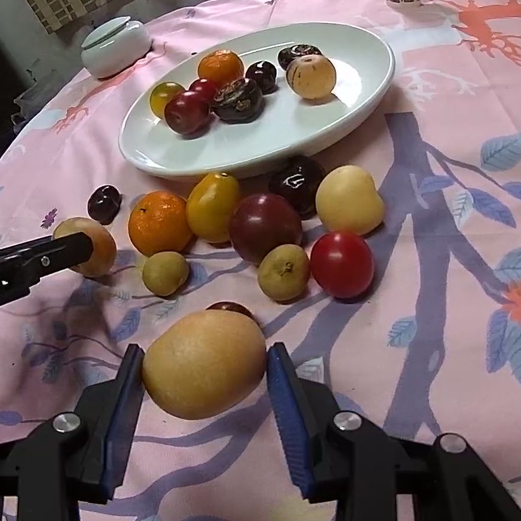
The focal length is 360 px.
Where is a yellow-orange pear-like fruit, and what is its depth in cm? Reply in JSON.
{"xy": [204, 364], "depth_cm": 10.3}
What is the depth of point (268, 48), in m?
0.35
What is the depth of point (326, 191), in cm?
18.5
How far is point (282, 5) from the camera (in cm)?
47.4
